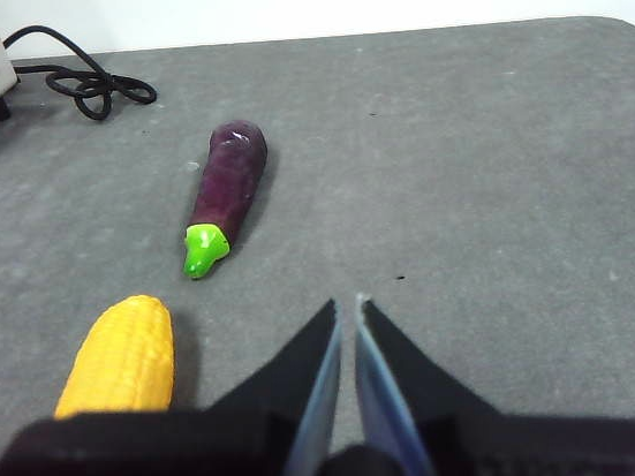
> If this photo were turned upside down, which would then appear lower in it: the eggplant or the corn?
the eggplant
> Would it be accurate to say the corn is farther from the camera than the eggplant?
no
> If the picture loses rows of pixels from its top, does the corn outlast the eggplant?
yes
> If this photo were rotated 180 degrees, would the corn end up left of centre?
no
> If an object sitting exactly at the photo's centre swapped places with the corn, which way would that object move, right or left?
left
